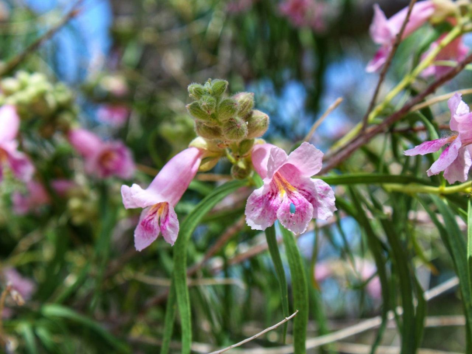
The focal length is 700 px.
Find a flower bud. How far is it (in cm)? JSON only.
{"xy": [200, 114], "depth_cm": 25.8}
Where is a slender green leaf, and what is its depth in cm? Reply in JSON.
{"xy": [278, 272], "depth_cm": 24.5}
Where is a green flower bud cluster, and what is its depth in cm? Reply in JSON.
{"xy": [225, 125], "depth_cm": 25.7}
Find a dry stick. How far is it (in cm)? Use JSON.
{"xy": [323, 118], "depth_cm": 31.3}
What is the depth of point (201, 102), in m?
0.255
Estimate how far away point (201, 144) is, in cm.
27.3
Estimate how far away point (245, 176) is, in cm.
27.4
